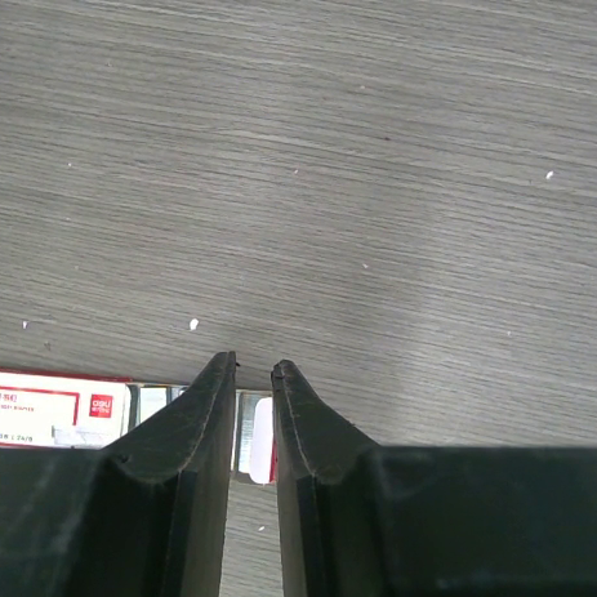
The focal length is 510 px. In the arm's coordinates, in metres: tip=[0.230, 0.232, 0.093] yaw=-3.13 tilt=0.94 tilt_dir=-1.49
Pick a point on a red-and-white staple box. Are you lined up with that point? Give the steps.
Red-and-white staple box: at (53, 406)
Spot straight below the gripper: (271, 360)
Error right in the picture ≈ -0.095 m
Error up in the picture ≈ -0.022 m
Picture right, in the arm's axes = (cos(yaw), sin(yaw)) = (cos(-3.13), sin(-3.13)) = (-1.000, -0.012)
Picture up, in the arm's axes = (-sin(yaw), cos(yaw)) = (0.012, -1.000)
Move = error right × picture right + error up × picture up = -0.095 × (-1.000, -0.012) + (-0.022) × (0.012, -1.000) = (0.095, 0.023) m
Target = tip + move = (0.230, 0.232) + (0.095, 0.023) = (0.325, 0.255) m
Length of the move = √(0.095² + 0.023²) = 0.098 m
Lined up (within 0.02 m)? 0.098 ≥ 0.02, so no
